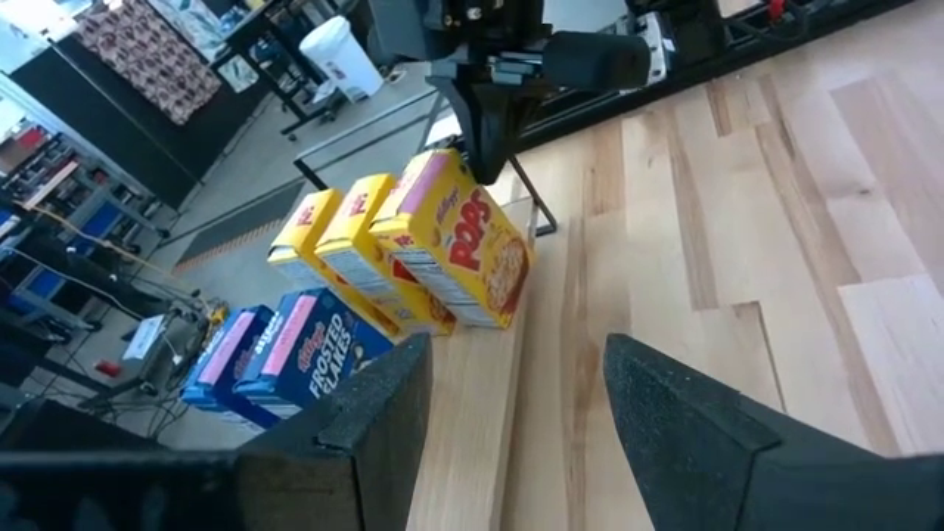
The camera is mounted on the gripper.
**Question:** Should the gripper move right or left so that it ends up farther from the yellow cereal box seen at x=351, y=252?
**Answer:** right

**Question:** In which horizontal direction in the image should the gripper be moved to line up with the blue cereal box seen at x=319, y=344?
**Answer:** left

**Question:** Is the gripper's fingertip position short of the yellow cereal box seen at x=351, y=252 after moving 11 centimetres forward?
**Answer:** yes

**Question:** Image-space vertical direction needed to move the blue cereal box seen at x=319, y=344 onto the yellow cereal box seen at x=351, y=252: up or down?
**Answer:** up

